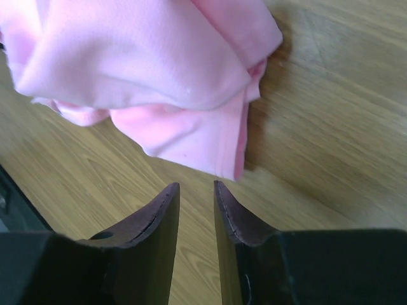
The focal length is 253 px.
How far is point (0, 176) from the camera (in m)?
0.481
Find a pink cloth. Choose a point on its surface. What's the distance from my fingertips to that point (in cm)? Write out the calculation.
Where the fingertips would meet: at (195, 186), depth ≈ 14.9 cm
Pink cloth: at (140, 63), depth ≈ 10.7 cm
Forward = object depth - fingertip depth = 10.7 - 14.9 = -4.2 cm
Right of the fingertips ≈ -2.2 cm
Down from the fingertips ≈ -5.8 cm
Distance = √(forward² + right² + down²) = √((-4.2)² + (-2.2)² + (-5.8)²) = 7.5 cm
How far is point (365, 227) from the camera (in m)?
0.158
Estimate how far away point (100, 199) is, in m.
0.310
